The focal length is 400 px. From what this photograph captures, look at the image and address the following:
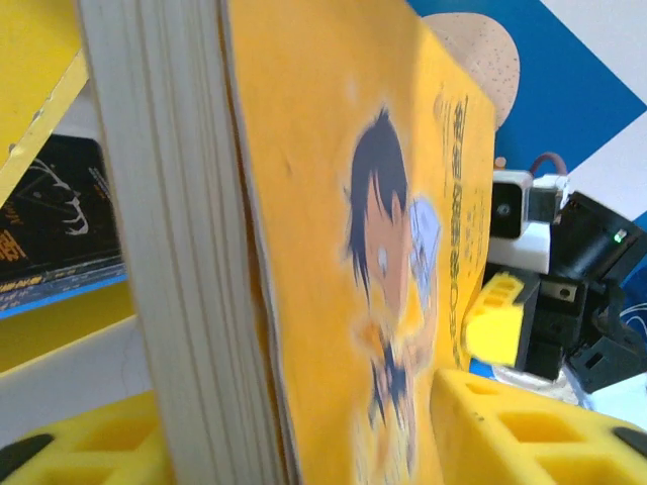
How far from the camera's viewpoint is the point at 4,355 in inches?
15.68

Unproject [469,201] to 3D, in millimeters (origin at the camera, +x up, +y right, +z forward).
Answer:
(20, 72, 196)

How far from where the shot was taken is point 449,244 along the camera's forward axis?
0.166 metres

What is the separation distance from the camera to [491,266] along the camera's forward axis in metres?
0.272

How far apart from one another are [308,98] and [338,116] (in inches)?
0.45

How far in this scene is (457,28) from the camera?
67.0 cm

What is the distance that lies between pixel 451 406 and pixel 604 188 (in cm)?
72.4

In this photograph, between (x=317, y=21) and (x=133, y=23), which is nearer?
(x=133, y=23)

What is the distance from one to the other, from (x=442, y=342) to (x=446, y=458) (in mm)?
85

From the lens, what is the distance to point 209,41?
0.051m

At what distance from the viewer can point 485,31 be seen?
26.01 inches

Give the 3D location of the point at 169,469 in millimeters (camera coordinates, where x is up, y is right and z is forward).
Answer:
(-35, -24, 61)

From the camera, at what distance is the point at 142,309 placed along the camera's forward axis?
0.054 metres

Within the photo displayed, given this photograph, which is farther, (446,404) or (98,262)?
(98,262)

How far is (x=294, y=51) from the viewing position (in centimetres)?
6.5

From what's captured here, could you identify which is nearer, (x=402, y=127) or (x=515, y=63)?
(x=402, y=127)

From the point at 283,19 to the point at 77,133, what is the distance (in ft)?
1.605

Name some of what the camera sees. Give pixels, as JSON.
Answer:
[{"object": "yellow book", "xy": [324, 152]}]
